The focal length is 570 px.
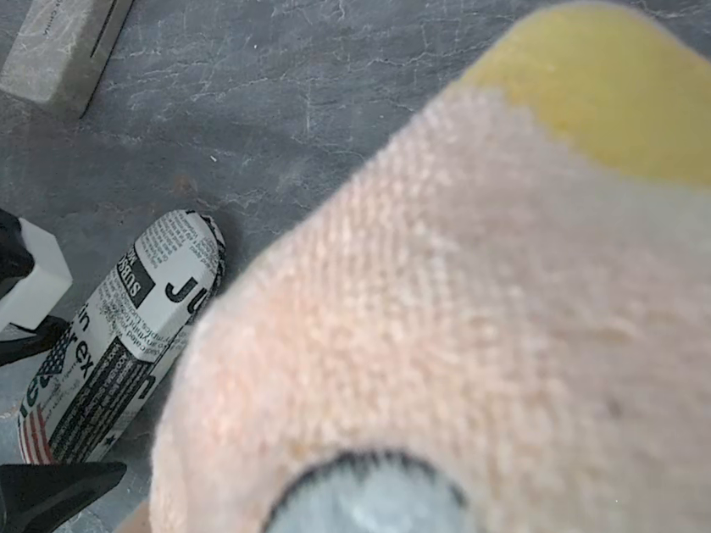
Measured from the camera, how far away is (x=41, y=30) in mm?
365

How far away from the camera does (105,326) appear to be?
29.3 cm

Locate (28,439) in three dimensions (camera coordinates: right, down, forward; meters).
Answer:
(-0.179, 0.087, 0.301)

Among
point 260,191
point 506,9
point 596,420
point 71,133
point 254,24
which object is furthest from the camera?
point 71,133

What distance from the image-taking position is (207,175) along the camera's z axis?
333mm

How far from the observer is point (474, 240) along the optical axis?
6.8 centimetres

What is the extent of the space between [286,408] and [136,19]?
394 mm

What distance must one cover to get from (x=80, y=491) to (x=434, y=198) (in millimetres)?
258

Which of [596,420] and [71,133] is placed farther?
[71,133]

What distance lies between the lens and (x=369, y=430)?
63 mm

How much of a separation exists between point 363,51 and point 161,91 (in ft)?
0.47

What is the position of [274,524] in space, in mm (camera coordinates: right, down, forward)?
(-9, 25, 64)

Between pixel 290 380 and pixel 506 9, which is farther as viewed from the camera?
pixel 506 9

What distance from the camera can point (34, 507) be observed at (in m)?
0.23

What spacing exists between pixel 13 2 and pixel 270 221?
0.34 meters

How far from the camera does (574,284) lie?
65 millimetres

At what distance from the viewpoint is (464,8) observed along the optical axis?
296 mm

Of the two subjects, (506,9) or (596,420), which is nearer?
(596,420)

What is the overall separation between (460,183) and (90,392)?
277mm

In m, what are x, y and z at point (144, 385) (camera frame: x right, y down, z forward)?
(-0.114, 0.058, 0.300)

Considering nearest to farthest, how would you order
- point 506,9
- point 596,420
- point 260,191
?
point 596,420, point 506,9, point 260,191

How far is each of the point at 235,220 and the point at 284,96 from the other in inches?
2.93

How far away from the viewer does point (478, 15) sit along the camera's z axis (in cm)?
29.4
